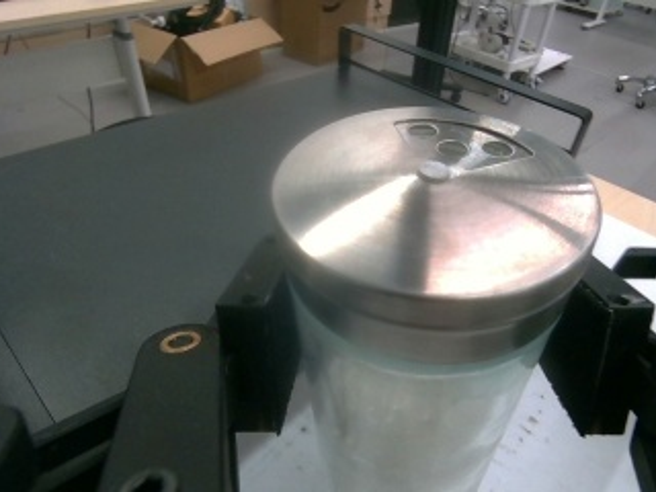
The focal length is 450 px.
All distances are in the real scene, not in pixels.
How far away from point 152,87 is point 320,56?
0.97 m

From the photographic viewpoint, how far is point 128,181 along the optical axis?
23.6 cm

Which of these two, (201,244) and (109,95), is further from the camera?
(109,95)

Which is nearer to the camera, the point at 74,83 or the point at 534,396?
the point at 534,396

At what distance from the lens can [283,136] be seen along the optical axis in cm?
28.0

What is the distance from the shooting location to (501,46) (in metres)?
2.54

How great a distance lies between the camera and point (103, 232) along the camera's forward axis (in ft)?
0.67

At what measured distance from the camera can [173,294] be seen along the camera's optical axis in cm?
17.9

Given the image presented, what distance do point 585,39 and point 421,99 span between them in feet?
14.00

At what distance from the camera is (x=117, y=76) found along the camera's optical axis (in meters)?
1.67

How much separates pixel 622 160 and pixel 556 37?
208.1cm

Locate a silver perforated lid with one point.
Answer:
[437, 216]

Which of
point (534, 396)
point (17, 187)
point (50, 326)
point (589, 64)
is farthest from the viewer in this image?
point (589, 64)

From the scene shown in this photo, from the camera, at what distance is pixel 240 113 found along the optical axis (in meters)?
0.30

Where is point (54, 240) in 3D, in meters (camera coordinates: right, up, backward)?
(-0.116, 0.002, -0.200)

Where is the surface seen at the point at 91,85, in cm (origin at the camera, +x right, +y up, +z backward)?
(-81.4, 55.7, -161.5)

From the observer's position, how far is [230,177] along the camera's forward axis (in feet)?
0.80

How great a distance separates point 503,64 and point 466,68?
2.50m
